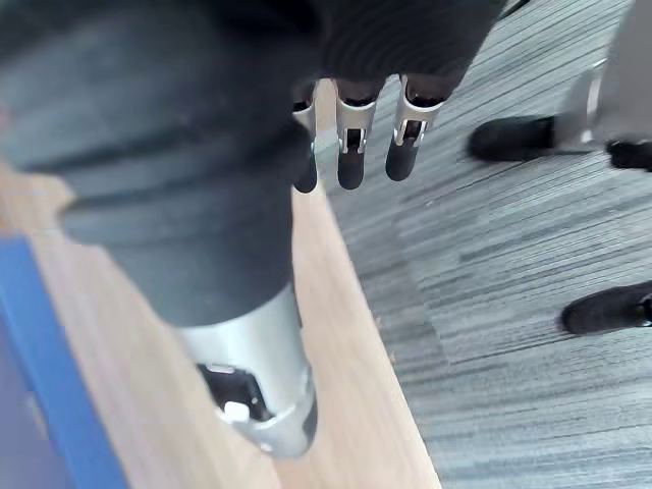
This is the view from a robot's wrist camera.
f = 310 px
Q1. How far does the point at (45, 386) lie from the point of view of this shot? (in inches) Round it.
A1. Approximately 11 in.

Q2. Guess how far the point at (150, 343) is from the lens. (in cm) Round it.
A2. Estimated at 26 cm.

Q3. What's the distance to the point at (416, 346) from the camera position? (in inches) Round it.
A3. Looks like 26 in.

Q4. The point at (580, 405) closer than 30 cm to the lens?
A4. No

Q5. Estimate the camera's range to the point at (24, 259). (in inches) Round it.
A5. Close to 11 in.

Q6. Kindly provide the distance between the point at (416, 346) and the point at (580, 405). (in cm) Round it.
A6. approx 30 cm

